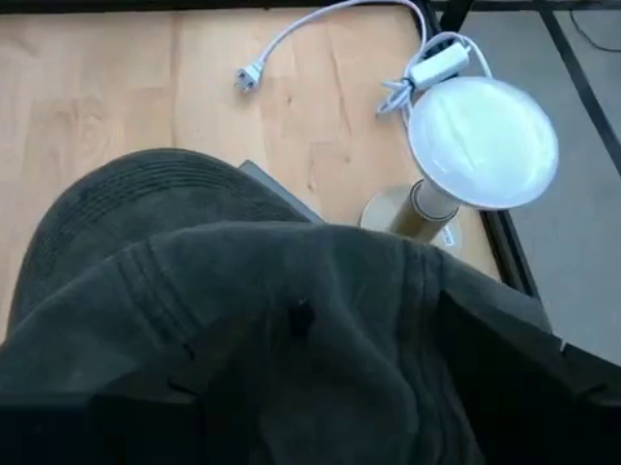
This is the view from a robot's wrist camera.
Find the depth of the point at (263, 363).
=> about 92 mm
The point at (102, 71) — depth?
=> about 454 mm
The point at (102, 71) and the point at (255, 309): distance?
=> about 464 mm
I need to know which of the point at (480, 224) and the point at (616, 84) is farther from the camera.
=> the point at (616, 84)
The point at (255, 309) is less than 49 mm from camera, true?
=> no
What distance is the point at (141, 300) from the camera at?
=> about 103 mm
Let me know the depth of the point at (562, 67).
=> about 1727 mm
